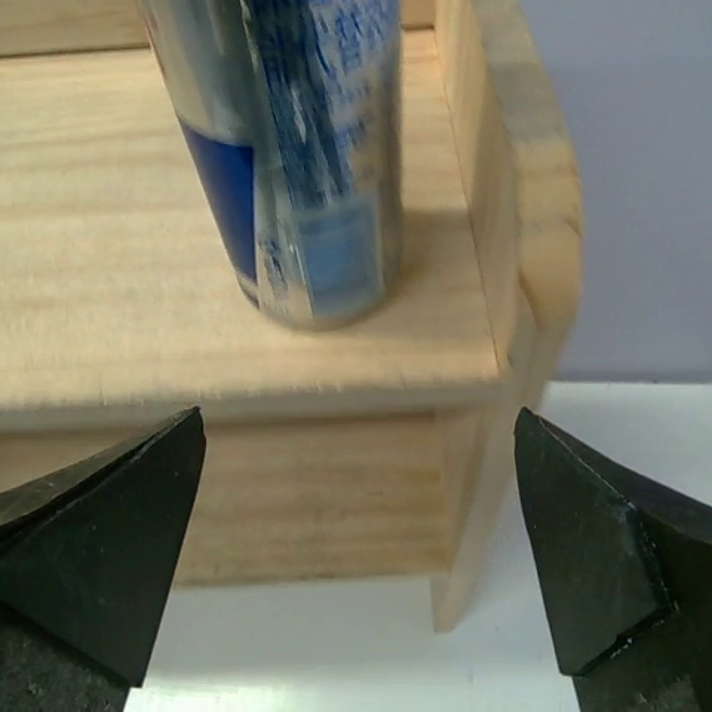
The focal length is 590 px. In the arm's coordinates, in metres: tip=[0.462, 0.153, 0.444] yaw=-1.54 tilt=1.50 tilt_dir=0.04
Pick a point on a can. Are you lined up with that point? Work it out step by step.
Can: pixel (313, 163)
Going straight down, the gripper lands at: (401, 667)
Offset right in the image ≈ -0.006 m
Offset up in the image ≈ 0.035 m
Image right, in the arm's axes = (cos(yaw), sin(yaw)) = (cos(-1.54), sin(-1.54)) = (0.031, -1.000)
Image up, in the arm's axes = (-sin(yaw), cos(yaw)) = (1.000, 0.031)
Move = offset right × image right + offset up × image up = -0.006 × (0.031, -1.000) + 0.035 × (1.000, 0.031) = (0.035, 0.007) m
Target = tip + move = (0.462, 0.153) + (0.035, 0.007) = (0.497, 0.160) m
Length of the move = √(0.035² + 0.007²) = 0.036 m
Lined up (within 0.02 m)? 0.036 ≥ 0.02, so no
